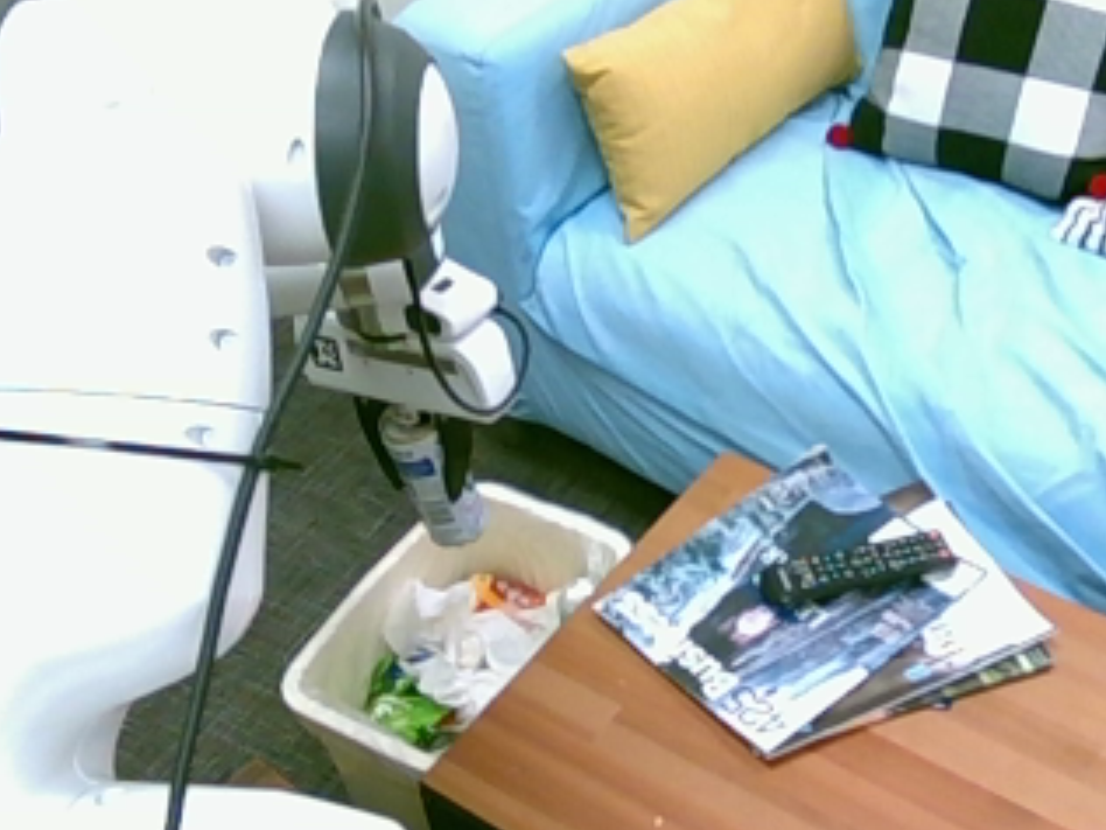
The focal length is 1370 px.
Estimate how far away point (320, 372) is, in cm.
115.5
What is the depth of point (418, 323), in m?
1.05
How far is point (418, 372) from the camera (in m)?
1.10
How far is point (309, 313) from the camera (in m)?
0.96
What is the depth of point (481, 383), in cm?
107.1
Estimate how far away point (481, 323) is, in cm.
107.8
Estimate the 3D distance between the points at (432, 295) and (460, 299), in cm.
2.1
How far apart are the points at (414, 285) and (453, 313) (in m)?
0.09
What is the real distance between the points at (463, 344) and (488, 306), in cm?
4.0
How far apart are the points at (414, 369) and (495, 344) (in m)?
0.07
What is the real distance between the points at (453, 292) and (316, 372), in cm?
17.1
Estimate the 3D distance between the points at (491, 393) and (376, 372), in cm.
11.1
